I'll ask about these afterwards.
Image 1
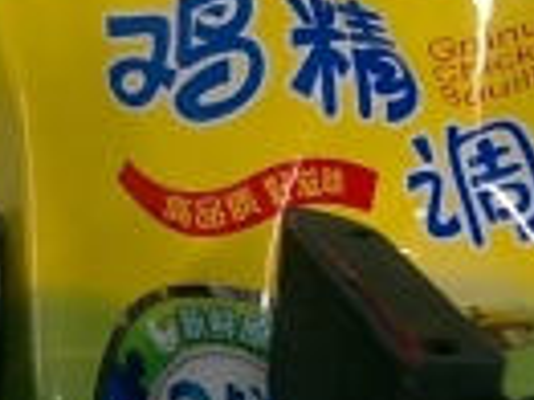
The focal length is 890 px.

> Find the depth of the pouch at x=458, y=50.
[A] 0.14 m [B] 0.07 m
A
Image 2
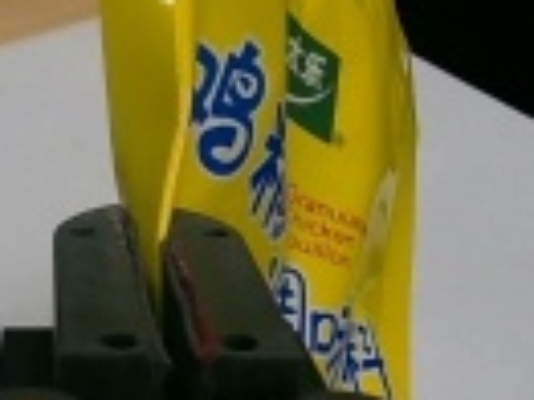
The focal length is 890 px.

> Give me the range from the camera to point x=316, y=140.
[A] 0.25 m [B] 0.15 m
B
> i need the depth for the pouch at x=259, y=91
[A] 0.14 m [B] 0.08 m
A
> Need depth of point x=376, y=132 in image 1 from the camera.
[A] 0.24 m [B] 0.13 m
B
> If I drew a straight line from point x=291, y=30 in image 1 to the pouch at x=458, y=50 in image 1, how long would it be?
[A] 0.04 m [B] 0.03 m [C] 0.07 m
B
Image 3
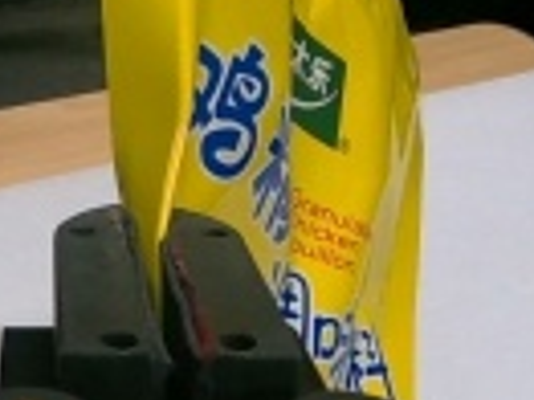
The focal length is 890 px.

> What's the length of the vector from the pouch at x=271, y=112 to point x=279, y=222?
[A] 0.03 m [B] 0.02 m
B
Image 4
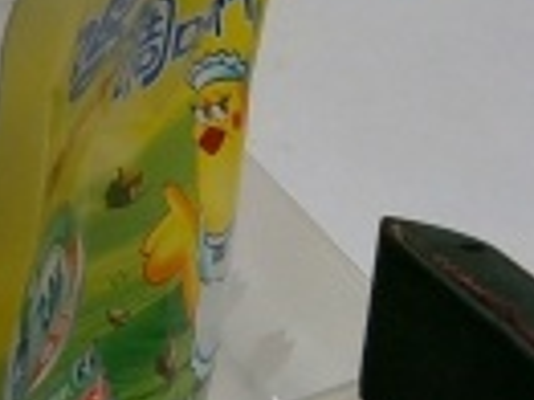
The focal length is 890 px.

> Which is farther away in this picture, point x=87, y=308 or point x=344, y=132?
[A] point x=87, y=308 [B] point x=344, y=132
B
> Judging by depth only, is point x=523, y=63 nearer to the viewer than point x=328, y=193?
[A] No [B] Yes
A
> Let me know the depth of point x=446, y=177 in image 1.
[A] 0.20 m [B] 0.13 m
B
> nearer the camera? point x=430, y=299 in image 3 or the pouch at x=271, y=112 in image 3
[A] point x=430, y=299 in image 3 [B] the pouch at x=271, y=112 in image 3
B
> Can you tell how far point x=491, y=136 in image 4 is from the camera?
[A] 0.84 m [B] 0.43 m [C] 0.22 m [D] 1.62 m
B
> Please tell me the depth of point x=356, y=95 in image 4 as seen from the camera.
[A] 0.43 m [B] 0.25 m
A
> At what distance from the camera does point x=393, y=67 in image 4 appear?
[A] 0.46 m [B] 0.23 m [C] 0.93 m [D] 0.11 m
A
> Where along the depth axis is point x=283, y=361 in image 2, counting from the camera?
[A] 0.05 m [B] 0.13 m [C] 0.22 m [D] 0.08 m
D
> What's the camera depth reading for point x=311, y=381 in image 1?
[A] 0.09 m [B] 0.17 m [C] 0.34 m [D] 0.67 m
A
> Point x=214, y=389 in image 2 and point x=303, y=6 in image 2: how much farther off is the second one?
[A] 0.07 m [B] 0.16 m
A
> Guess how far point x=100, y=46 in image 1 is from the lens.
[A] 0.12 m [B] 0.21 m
A
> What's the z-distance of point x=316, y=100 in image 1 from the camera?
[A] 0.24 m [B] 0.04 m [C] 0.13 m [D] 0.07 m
C
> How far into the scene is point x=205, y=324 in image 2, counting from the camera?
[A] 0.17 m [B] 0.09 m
B
